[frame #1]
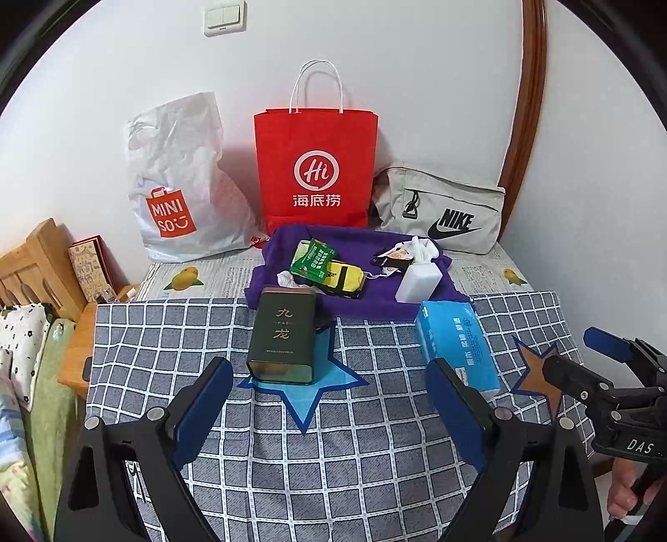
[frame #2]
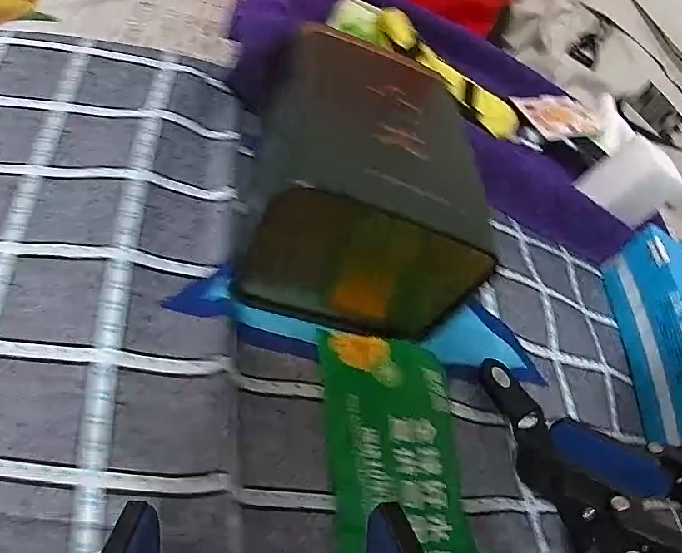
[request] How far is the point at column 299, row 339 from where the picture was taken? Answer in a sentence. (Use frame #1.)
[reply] The picture puts the point at column 299, row 339 at a depth of 30.4 cm.
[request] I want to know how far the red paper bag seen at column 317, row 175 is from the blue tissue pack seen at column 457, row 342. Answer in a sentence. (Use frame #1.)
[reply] A string stretched from the red paper bag seen at column 317, row 175 to the blue tissue pack seen at column 457, row 342 would measure 38.3 cm.
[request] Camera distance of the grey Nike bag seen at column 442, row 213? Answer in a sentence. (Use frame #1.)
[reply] The grey Nike bag seen at column 442, row 213 is at a depth of 50.6 cm.
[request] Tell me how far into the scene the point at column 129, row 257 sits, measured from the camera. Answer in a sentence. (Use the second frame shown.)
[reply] The estimated depth of the point at column 129, row 257 from the camera is 16.8 cm.
